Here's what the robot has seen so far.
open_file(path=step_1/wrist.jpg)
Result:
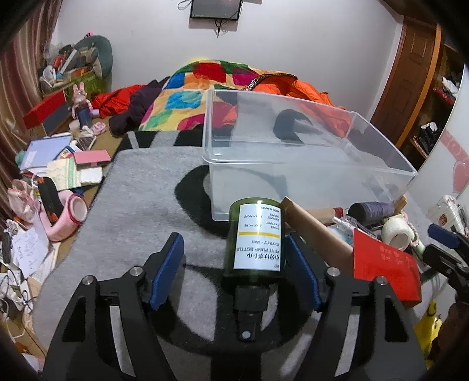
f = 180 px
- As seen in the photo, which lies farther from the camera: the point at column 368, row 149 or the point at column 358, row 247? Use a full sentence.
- Comparing the point at column 368, row 149 with the point at column 358, row 247, the object at greater depth is the point at column 368, row 149.
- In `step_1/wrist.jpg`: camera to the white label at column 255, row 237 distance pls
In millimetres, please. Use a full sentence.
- The distance between the lens and the white label at column 255, row 237 is 103 millimetres.
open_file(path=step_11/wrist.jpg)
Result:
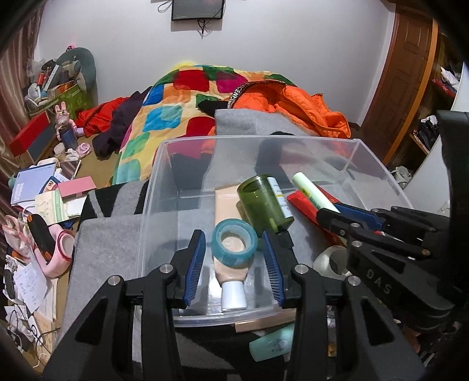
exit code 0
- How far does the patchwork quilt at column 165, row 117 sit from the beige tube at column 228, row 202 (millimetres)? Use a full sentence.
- The segment joining the beige tube at column 228, row 202 and the patchwork quilt at column 165, row 117 has a length of 462 millimetres.
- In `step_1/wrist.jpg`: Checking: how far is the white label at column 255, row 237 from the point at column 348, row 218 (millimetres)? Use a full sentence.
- The actual distance between the white label at column 255, row 237 and the point at column 348, row 218 is close to 107 millimetres.
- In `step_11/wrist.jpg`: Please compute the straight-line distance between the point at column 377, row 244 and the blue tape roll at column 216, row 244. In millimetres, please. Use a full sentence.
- The point at column 377, row 244 and the blue tape roll at column 216, row 244 are 119 millimetres apart.
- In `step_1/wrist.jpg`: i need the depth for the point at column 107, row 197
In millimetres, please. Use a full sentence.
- The estimated depth of the point at column 107, row 197 from the camera is 163 millimetres.
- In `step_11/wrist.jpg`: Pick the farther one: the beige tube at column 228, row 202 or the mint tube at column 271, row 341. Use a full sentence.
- In terms of distance to the camera, between the beige tube at column 228, row 202 and the mint tube at column 271, row 341 the larger belongs to the beige tube.
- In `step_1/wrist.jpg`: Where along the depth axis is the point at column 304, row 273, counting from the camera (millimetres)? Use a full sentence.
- The range from the camera to the point at column 304, row 273 is 78 millimetres.
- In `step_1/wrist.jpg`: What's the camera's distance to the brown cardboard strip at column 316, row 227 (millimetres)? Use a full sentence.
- The range from the camera to the brown cardboard strip at column 316, row 227 is 113 millimetres.
